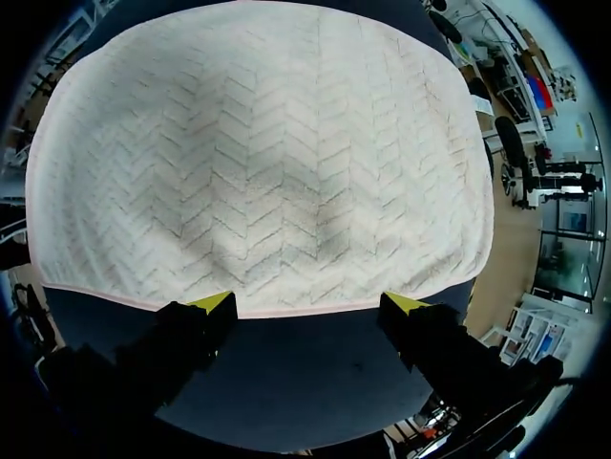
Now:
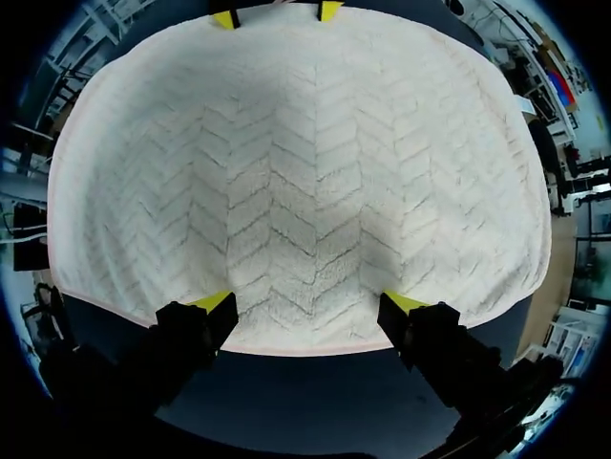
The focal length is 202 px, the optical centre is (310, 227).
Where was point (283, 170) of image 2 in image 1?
[223, 170]
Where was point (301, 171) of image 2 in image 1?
[237, 171]
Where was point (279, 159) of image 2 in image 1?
[221, 161]
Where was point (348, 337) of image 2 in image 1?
[278, 303]
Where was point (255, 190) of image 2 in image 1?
[202, 187]
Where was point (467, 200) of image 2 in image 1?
[388, 192]
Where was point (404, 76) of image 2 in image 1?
[343, 79]
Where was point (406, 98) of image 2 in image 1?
[340, 100]
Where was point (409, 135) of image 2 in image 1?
[335, 136]
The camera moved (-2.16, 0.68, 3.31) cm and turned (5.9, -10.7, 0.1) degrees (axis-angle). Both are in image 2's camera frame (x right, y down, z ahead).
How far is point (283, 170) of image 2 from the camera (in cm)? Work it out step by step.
Match in image 1: (223, 170)
Lens distortion: too large to triangulate
Depth by eye ≈ 11.8 cm
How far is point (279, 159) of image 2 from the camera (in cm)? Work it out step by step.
Match in image 1: (221, 161)
Lens distortion: too large to triangulate
Depth by eye ≈ 11.9 cm
